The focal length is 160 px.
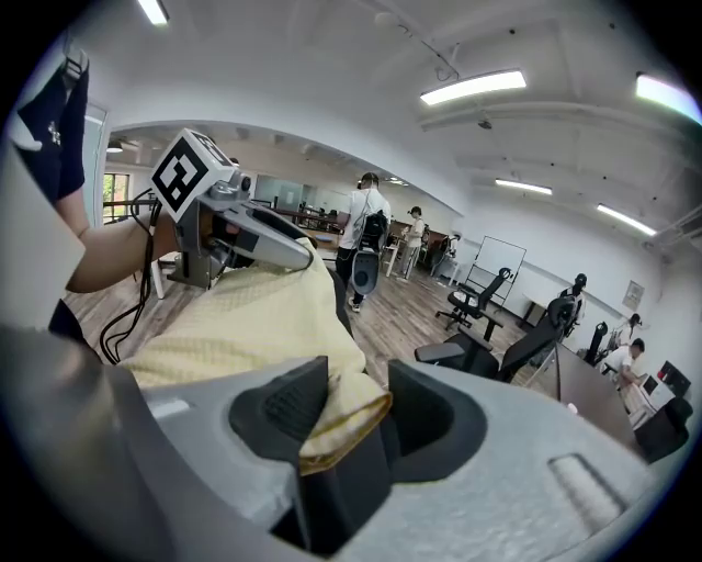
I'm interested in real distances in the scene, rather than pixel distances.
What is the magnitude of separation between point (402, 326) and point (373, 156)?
10.239ft

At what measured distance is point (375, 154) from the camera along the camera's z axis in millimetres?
2809

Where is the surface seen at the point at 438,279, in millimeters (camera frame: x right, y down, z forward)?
(2856, 44, 5305)

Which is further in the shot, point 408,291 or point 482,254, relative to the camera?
point 482,254

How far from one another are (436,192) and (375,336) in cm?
395.1

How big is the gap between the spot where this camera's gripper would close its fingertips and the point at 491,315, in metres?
1.754

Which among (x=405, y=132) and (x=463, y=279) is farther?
(x=463, y=279)

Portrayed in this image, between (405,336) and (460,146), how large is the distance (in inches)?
178.91

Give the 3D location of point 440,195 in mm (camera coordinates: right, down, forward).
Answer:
(2304, -2199, 3898)

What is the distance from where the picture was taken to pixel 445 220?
510.6 centimetres

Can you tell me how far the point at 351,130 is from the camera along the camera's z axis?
243.8 centimetres

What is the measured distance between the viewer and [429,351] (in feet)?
2.136

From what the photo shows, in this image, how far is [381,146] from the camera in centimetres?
278.1

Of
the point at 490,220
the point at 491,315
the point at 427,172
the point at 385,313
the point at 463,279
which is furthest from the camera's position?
the point at 463,279

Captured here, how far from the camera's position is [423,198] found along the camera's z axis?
5430mm

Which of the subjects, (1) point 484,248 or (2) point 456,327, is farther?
(1) point 484,248

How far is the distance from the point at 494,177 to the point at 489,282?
10.134 feet

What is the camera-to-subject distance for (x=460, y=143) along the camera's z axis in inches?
114.61

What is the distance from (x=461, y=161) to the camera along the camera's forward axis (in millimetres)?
3620

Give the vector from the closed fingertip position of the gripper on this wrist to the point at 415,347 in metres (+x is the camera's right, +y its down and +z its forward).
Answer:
(0.742, 0.784, 1.748)

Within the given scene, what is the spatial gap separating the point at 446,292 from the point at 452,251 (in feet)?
5.092

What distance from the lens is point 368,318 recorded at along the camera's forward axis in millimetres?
2208

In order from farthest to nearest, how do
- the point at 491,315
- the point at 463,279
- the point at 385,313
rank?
the point at 463,279 → the point at 385,313 → the point at 491,315

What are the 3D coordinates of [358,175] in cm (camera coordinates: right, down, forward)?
(16.1, -428.1, 626.3)

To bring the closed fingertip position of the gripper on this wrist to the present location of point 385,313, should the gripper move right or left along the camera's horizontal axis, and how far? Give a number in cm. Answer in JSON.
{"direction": "right", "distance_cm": 47.9}

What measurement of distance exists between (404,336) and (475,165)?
4829 mm

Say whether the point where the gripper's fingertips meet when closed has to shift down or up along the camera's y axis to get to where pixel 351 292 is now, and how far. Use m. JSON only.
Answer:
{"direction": "down", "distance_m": 0.178}
